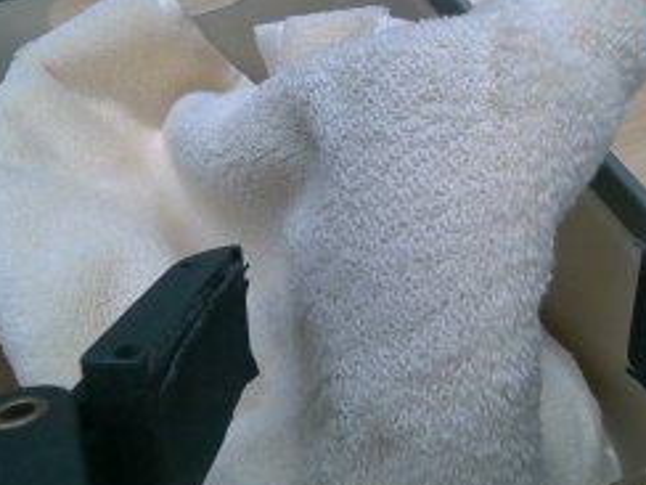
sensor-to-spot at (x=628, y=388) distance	16.5 centimeters.
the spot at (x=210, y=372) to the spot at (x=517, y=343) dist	4.7 centimeters.
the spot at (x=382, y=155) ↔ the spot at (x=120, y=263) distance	10.0 centimeters.
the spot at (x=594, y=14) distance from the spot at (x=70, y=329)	14.2 centimeters.
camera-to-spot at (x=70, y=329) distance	15.3 centimeters.
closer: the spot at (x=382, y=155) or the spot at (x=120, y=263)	The spot at (x=382, y=155).
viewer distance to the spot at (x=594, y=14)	10.2 centimeters.
